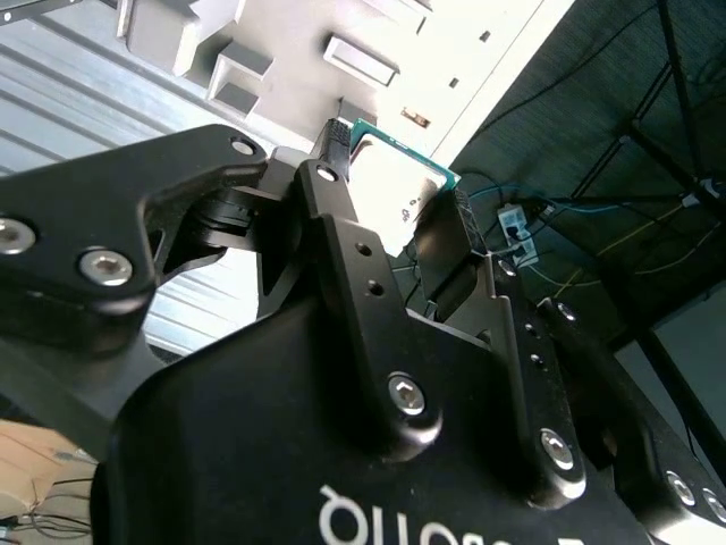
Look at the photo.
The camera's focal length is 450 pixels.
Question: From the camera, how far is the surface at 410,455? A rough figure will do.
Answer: I'd say 0.07 m.

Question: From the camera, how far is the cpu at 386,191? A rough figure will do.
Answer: I'd say 0.15 m.

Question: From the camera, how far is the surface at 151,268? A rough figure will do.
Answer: I'd say 0.07 m.

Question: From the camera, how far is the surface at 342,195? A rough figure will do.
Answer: I'd say 0.11 m.

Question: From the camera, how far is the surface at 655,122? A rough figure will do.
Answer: I'd say 1.18 m.

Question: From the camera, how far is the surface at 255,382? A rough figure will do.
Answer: I'd say 0.07 m.

